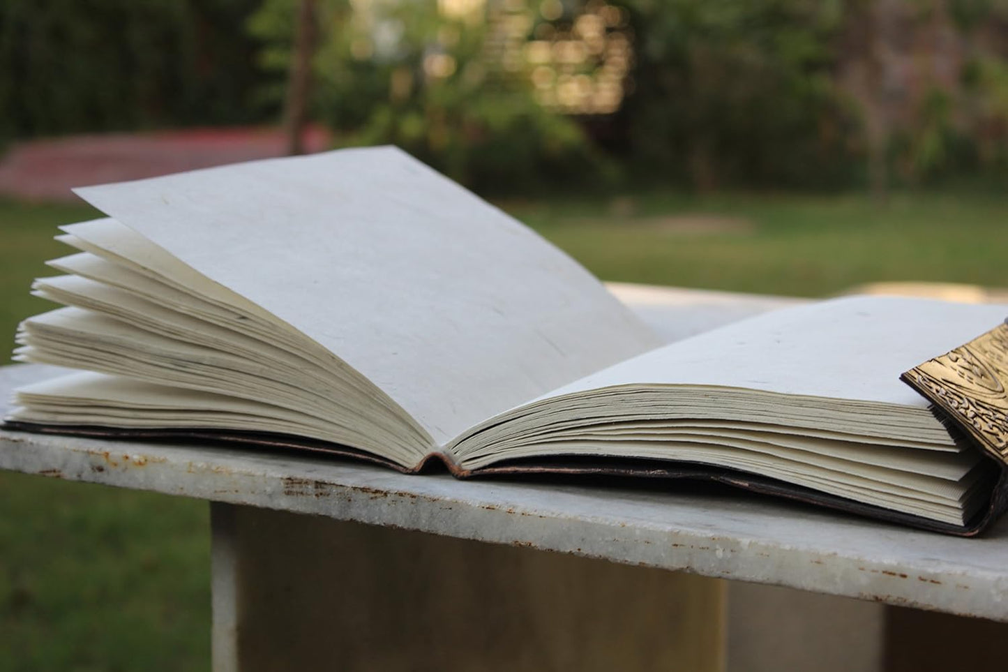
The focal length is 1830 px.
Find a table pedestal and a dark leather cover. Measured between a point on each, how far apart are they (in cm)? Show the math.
Table pedestal: at (499, 604), depth ≈ 65.7 cm
Dark leather cover: at (590, 471), depth ≈ 51.2 cm
Difference across the image ≈ 6.4 cm
Depth difference = 65.7 - 51.2 = 14.5 cm
Distance = √(difference across the image² + depth difference²) = √(6.4² + 14.5²) = 15.8 cm
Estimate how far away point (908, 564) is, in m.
0.462
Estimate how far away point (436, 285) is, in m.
0.596
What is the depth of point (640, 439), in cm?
50.3
